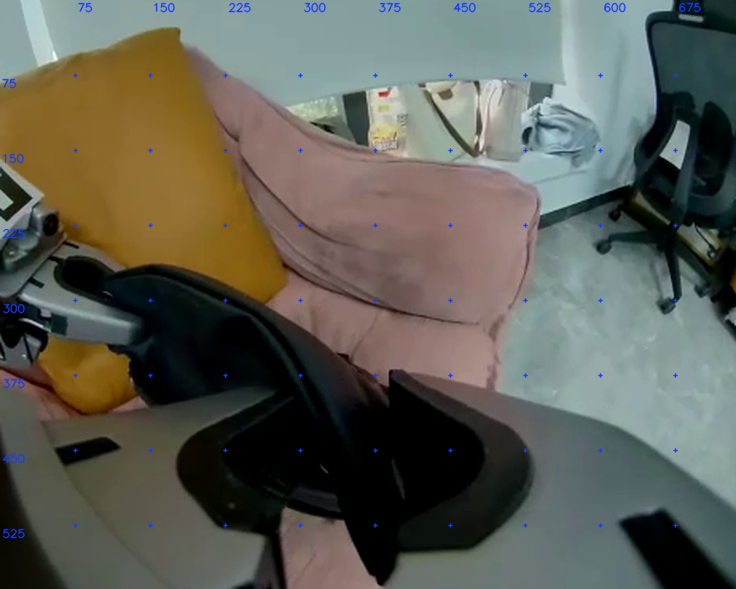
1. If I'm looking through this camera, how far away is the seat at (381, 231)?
24.0 centimetres.
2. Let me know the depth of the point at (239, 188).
28.6 centimetres.
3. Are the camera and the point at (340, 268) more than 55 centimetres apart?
No.
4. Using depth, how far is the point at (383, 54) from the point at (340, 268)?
68.6 centimetres.
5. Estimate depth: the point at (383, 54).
48.8 centimetres.
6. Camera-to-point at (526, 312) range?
78.3 centimetres.
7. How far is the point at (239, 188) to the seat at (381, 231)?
21.5 centimetres.
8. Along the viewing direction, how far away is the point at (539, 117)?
73.2 centimetres.
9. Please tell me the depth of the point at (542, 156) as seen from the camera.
69.8 centimetres.
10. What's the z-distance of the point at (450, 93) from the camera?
61.8 centimetres.
